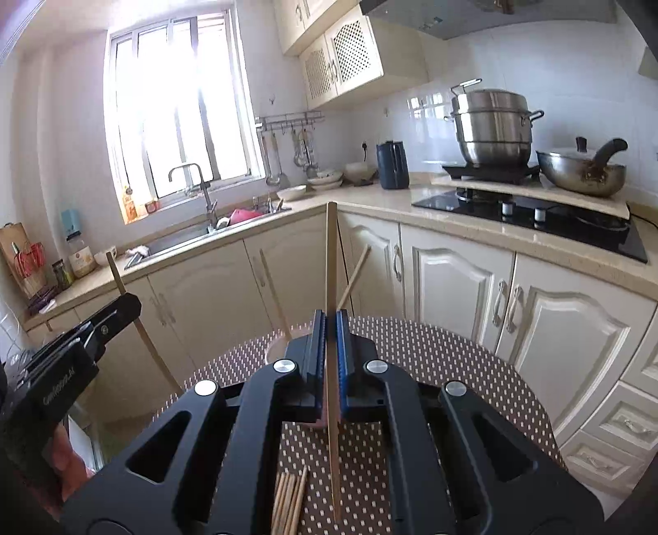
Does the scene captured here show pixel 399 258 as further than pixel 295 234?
No

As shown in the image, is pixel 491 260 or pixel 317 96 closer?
pixel 491 260

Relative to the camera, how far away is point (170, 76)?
1.105 m

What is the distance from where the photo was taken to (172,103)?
1181mm

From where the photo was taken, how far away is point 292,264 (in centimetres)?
112.1

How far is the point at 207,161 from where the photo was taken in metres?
1.416

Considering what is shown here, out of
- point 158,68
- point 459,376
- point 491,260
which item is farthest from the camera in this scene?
point 158,68

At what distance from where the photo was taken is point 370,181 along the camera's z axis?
1.489 meters

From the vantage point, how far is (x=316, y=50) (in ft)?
3.927

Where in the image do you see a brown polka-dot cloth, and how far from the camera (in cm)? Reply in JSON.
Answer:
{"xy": [431, 354], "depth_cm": 35.4}

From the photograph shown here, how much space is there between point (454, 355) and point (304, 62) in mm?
1815

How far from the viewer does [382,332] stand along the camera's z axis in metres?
0.428

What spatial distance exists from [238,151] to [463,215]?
1407 millimetres

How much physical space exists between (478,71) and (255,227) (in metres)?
1.223

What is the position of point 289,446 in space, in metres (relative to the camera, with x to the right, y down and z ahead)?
(-0.052, 0.244, 0.249)

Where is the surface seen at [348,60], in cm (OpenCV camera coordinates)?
(9.1, -99.5, 103.5)

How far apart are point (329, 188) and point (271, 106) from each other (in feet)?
2.212

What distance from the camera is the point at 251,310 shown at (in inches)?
42.22
